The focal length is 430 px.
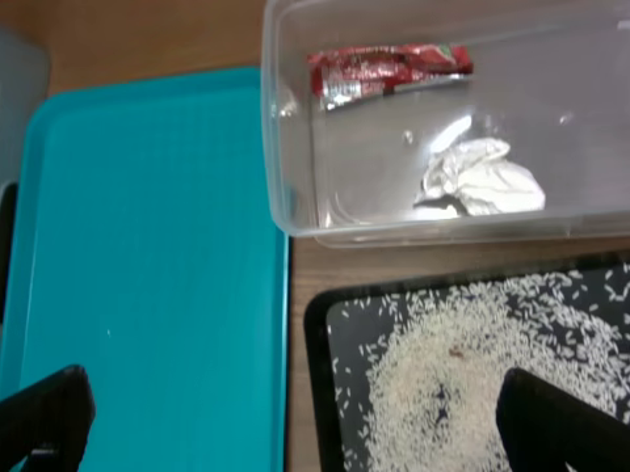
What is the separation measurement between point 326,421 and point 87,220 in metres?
0.310

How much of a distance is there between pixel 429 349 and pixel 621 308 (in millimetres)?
140

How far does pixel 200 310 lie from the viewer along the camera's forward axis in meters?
0.391

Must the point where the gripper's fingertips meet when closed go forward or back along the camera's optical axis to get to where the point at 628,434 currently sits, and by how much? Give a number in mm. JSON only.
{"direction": "back", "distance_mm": 28}

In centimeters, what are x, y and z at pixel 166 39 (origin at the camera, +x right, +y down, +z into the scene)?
(-16.0, -21.1, 44.7)

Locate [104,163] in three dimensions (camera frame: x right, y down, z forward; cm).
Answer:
(-22.3, -7.7, 43.8)

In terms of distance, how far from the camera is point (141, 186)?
42.4 cm

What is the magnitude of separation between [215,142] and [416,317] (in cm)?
24.8

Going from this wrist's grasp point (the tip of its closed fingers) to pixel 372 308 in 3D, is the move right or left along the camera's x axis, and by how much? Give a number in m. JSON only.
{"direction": "right", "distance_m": 0.052}

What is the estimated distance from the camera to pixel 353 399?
13.81 inches

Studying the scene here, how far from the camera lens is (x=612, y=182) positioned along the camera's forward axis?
333 mm

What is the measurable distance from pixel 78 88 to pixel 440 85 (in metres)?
0.388

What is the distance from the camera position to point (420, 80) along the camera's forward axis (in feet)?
1.184

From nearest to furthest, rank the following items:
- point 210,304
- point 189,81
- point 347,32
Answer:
1. point 347,32
2. point 210,304
3. point 189,81

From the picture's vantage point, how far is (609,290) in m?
0.324

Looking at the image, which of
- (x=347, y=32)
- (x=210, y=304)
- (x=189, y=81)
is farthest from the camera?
(x=189, y=81)

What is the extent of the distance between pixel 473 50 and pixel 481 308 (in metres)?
0.218

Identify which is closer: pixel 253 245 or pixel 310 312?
pixel 310 312

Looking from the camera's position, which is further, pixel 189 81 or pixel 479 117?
pixel 189 81

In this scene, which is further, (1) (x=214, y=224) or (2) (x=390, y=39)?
(1) (x=214, y=224)

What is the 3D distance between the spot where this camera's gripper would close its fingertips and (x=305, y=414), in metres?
0.287

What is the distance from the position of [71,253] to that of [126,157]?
0.115 metres

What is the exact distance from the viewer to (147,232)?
0.415 m

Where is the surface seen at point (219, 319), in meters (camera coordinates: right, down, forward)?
(-0.087, 0.076, 0.385)

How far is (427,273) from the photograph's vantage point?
0.356 m

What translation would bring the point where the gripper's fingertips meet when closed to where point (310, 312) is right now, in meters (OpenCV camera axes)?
(0.001, 0.030, 0.266)

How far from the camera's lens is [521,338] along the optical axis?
331mm
